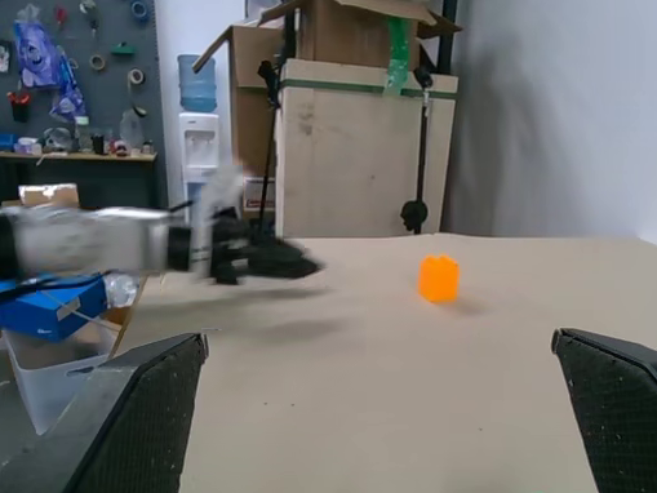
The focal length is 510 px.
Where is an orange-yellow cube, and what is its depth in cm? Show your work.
Pixel: (439, 270)
Endpoints: (438, 256), (438, 302)
Size in the image = 302 − 256 = 46 px
True size ≈ 4.7 cm
Depth = focal length × true size ÷ size in the image = 510 × 4.7 ÷ 46 = 52.1 cm
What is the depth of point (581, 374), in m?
0.095
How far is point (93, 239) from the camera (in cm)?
41.4
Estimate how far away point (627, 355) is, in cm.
8.0
